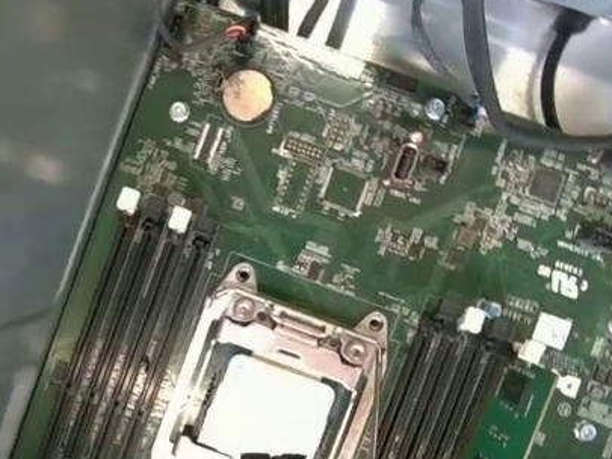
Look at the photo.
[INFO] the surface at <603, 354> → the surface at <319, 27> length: 17.5 cm.
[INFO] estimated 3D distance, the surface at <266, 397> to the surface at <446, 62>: 15.6 cm.
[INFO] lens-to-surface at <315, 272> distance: 23.9 cm.
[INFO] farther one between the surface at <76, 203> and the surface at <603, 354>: The surface at <603, 354>.
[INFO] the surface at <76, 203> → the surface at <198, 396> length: 8.9 cm.
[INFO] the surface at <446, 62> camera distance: 25.9 cm.
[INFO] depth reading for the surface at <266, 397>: 22.8 cm.
